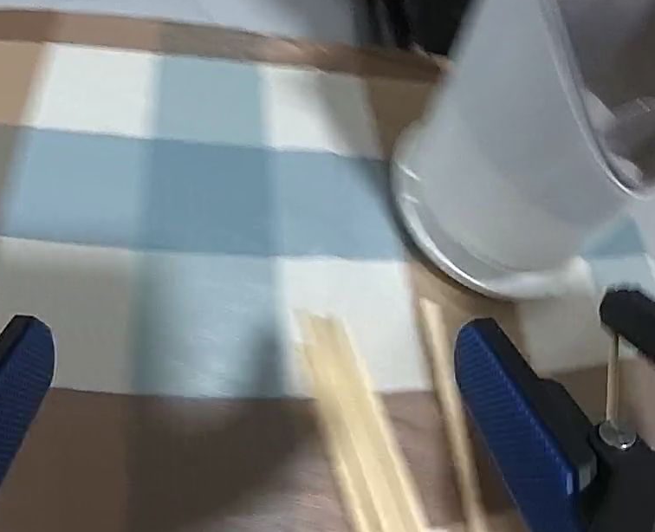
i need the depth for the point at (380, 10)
Approximately 1016 mm
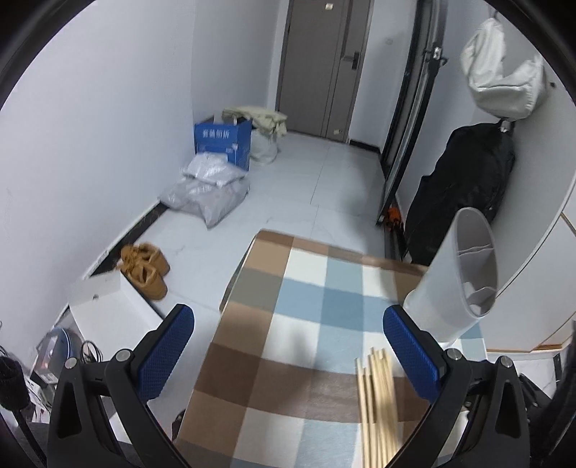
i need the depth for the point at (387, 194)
Approximately 1116 mm
